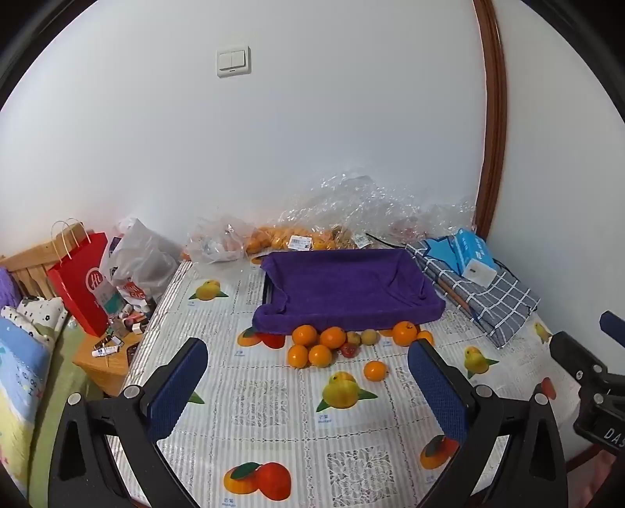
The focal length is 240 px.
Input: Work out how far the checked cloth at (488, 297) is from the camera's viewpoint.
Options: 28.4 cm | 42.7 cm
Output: 42.7 cm
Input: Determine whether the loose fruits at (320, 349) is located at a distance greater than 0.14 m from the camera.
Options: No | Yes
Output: Yes
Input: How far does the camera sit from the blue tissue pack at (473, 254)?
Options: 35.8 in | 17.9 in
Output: 17.9 in
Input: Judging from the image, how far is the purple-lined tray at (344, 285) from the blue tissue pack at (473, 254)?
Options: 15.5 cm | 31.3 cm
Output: 31.3 cm
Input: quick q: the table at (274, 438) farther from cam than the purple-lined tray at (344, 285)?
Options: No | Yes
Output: No
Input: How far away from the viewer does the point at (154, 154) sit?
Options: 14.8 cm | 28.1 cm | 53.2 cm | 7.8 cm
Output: 53.2 cm
